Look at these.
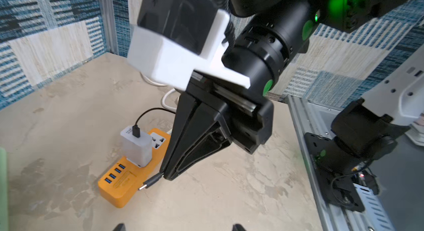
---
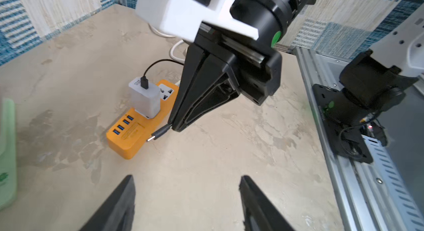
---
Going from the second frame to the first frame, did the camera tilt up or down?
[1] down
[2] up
2

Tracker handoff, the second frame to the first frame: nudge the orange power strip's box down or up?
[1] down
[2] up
1

